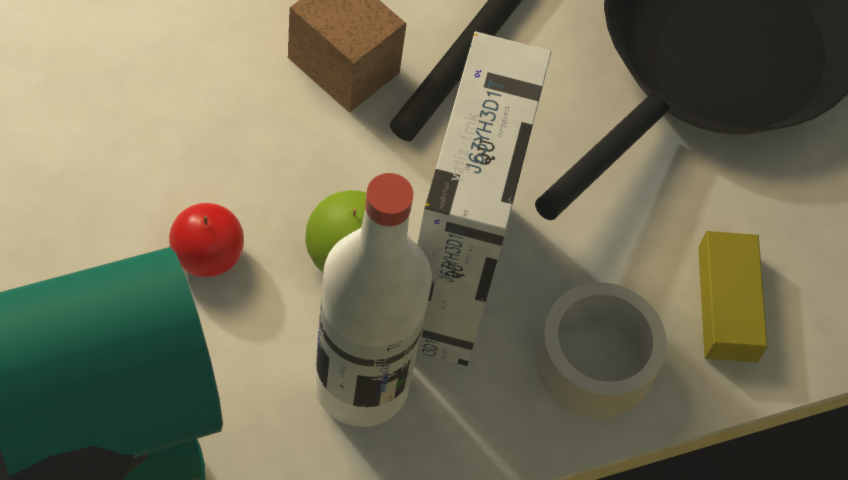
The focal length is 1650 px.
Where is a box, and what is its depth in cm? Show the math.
Position in the image: (476, 188)
Opposite edges: (430, 188), (510, 208)
Apparent span = √((510 - 430)² + (208 - 188)²) = 82 px
Actual span ≈ 5.7 cm
Depth = focal length · actual span / apparent span = 1650 · 5.7 / 82 = 114.7 cm
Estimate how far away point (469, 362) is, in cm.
133.0
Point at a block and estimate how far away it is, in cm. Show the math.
Position in the image: (732, 297)
Opposite edges: (729, 233), (736, 360)
Apparent span = √((736 - 729)² + (360 - 233)²) = 127 px
Actual span ≈ 10.8 cm
Depth = focal length · actual span / apparent span = 1650 · 10.8 / 127 = 140.3 cm
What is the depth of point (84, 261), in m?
1.341
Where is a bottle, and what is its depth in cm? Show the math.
Position in the image: (372, 310)
Opposite edges: (322, 289), (425, 310)
Apparent span = √((425 - 322)² + (310 - 289)²) = 105 px
Actual span ≈ 7.3 cm
Depth = focal length · actual span / apparent span = 1650 · 7.3 / 105 = 114.7 cm
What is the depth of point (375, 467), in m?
1.279
